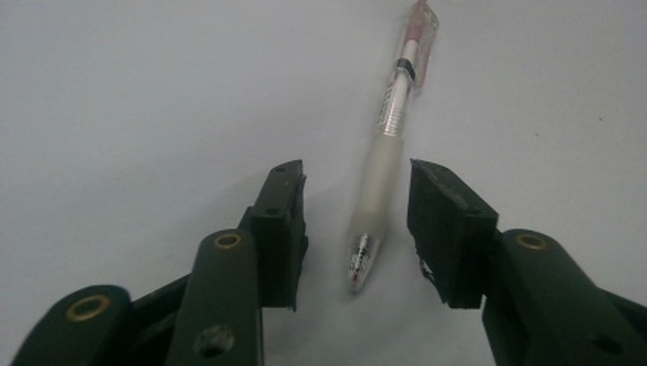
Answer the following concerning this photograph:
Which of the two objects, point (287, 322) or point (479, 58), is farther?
point (479, 58)

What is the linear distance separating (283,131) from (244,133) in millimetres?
15

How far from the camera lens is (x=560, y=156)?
0.134 metres

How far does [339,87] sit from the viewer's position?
14.3 centimetres

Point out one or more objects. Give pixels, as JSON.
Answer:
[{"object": "clear pen", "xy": [379, 173]}]

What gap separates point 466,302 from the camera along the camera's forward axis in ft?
0.245

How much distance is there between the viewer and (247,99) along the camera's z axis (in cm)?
13.5

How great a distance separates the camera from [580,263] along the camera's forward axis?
0.113 metres

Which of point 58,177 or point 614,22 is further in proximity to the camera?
point 614,22

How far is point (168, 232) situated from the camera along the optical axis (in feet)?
0.349

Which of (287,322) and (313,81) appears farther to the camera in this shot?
(313,81)

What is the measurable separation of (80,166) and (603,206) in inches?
7.59

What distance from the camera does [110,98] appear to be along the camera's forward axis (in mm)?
131

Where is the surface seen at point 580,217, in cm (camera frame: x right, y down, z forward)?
(9.6, 1.3, 12.1)

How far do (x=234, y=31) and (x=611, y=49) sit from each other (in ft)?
0.630

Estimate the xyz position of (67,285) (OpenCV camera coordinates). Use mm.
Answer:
(-75, 31, 96)

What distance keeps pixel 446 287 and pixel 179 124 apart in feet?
0.356

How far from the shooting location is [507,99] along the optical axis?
0.147 meters
